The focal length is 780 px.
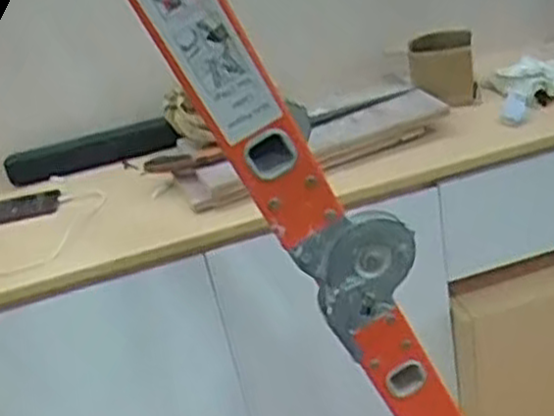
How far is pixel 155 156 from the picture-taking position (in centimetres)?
143.9

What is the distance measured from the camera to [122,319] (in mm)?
1372

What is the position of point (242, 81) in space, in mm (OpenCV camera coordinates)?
(-24, -89, 558)

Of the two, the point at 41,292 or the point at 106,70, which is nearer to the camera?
the point at 41,292

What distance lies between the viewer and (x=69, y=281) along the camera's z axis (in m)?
1.30

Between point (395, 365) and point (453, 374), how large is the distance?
948mm

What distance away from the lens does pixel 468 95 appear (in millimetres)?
1567

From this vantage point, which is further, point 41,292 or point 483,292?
point 483,292

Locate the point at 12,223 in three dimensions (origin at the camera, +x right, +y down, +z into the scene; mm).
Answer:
(-474, 27, 1426)

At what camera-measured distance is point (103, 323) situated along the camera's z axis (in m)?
1.37

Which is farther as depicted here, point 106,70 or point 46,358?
point 106,70

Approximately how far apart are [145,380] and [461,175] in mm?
677

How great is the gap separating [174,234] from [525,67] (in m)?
0.75

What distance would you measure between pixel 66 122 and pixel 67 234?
467mm

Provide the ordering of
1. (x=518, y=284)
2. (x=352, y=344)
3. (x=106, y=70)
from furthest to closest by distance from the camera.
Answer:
1. (x=106, y=70)
2. (x=518, y=284)
3. (x=352, y=344)

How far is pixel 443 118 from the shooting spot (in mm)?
1451

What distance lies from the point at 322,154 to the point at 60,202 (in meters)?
0.50

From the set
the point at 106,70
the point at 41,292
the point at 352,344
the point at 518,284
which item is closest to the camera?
the point at 352,344

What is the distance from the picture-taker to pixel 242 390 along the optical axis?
1.45 metres

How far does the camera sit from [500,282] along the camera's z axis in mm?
1438

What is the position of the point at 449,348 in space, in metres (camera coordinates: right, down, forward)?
(0.351, 0.287, 1.585)

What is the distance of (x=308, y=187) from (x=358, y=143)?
891 millimetres

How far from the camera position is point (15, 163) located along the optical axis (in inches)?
61.03
